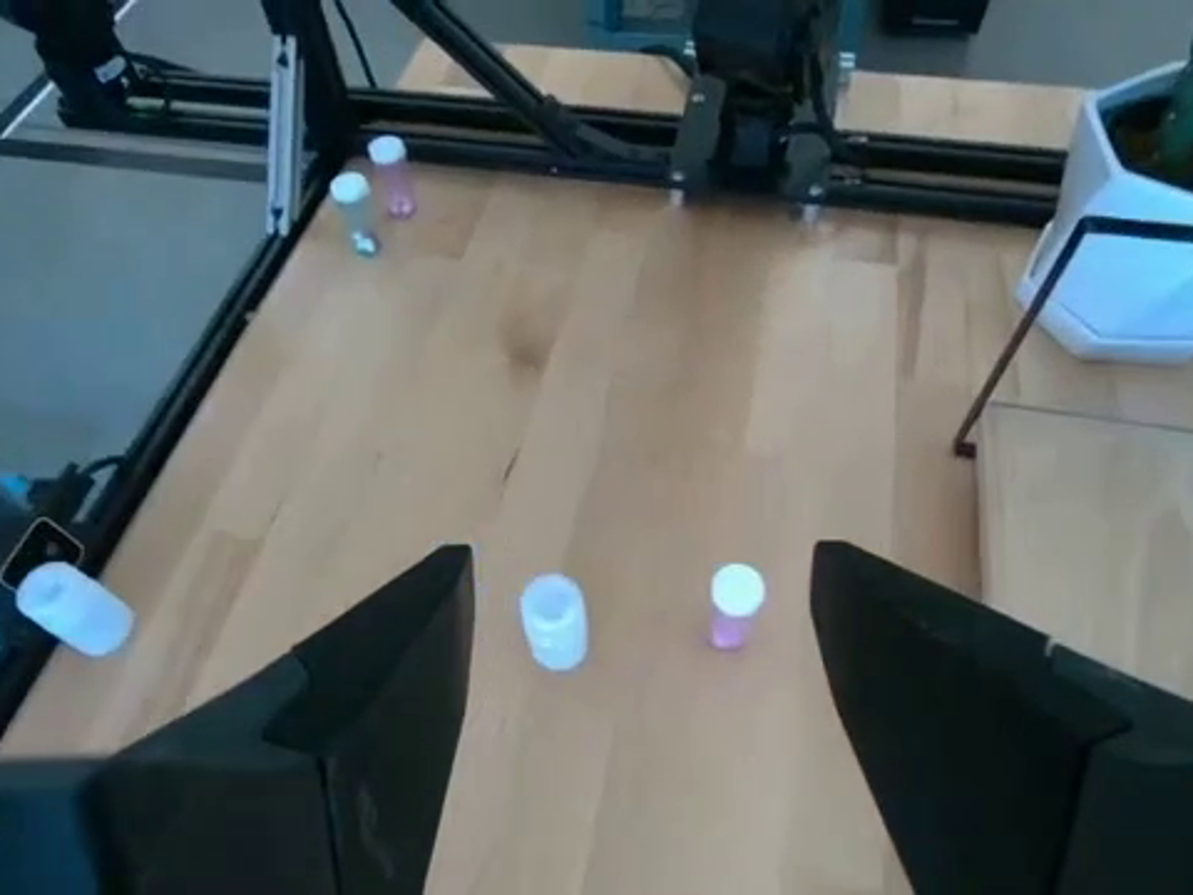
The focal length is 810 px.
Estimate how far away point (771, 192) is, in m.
0.628
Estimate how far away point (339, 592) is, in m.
0.482
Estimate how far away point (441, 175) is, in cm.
70.0
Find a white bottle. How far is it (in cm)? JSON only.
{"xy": [73, 607], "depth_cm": 43.3}
